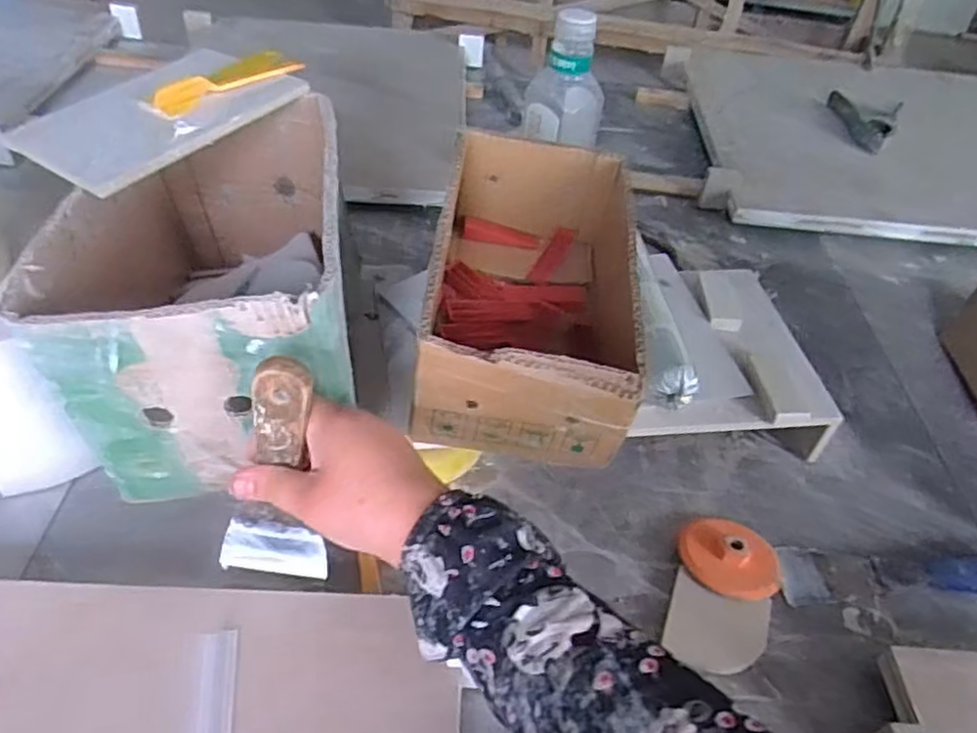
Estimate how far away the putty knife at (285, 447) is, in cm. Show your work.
Edge pixels: (294, 358), (268, 573)
True size across the view ≈ 13.3 cm
Size in pixels = √((294 - 268)² + (573 - 358)²) = 217 px
Focal length ≈ 700 px
Distance = focal length × true size / size in pixels = 700 × 13.3 / 217 = 42.9 cm
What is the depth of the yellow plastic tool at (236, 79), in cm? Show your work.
Edge pixels: (151, 108), (286, 58)
True size across the view ≈ 11.6 cm
Size in pixels = √((286 - 151)² + (108 - 58)²) = 144 px
Distance = focal length × true size / size in pixels = 700 × 11.6 / 144 = 56.4 cm
